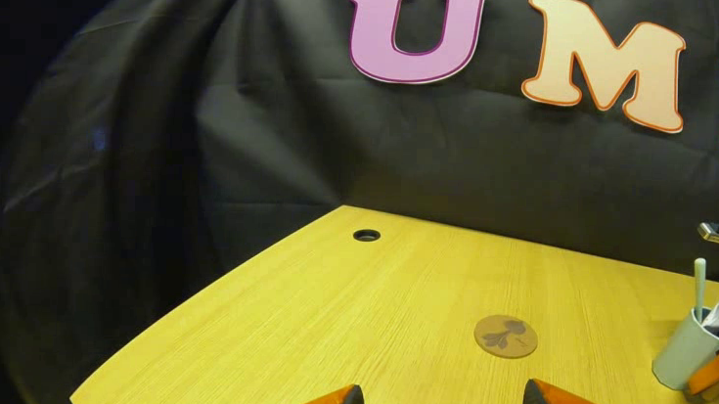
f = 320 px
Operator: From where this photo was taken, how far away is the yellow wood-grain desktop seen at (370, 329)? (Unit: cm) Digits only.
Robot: 34.8
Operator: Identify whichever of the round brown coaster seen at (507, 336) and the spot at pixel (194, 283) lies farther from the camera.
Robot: spot at pixel (194, 283)
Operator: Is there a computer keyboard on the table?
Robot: No, there isn't one.
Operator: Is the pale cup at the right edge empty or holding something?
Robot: The cup is holding some items.
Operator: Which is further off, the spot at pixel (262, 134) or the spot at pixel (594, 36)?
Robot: spot at pixel (262, 134)
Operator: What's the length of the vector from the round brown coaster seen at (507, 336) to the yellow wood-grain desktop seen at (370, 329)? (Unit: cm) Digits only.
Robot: 17.0
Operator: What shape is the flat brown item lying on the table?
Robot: It is round, like a disc.
